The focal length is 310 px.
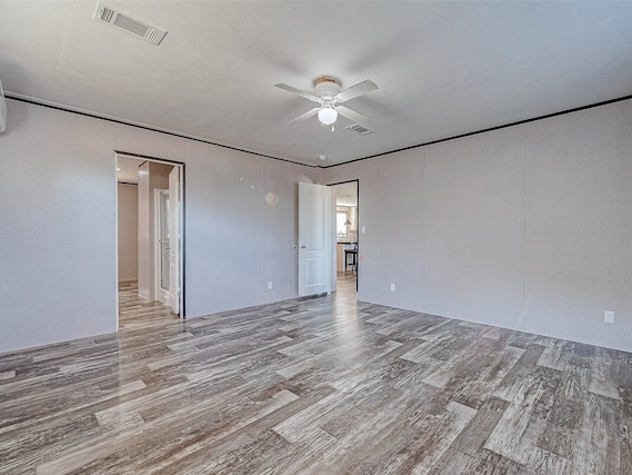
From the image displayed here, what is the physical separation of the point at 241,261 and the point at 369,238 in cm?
230

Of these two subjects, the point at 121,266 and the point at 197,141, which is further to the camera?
the point at 121,266

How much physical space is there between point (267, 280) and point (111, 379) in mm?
3034

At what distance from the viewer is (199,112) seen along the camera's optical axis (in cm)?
370

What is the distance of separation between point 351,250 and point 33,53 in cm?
871

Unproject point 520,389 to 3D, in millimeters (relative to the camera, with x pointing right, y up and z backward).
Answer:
(1666, -1237, -2436)

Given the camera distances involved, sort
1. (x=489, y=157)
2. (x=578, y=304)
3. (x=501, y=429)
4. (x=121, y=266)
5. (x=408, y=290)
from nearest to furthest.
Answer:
(x=501, y=429)
(x=578, y=304)
(x=489, y=157)
(x=408, y=290)
(x=121, y=266)

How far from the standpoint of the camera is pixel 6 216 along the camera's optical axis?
3367 millimetres

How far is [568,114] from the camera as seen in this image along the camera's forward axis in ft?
11.4

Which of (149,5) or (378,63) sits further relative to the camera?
(378,63)

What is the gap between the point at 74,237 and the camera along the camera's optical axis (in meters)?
3.74

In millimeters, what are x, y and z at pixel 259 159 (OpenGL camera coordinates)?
(-982, 1368, -5502)

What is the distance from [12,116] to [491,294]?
5951 mm

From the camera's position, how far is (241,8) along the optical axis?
1.99 m

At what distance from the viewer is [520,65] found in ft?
8.27

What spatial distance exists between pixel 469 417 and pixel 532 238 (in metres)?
2.65

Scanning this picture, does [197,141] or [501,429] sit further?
[197,141]

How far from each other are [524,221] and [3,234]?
232 inches

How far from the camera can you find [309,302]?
568cm

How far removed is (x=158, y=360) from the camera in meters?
3.11

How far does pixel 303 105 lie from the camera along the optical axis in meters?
3.42

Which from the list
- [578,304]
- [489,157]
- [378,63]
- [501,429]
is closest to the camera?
[501,429]

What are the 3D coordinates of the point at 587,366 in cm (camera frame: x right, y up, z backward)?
(257, -122, -281)
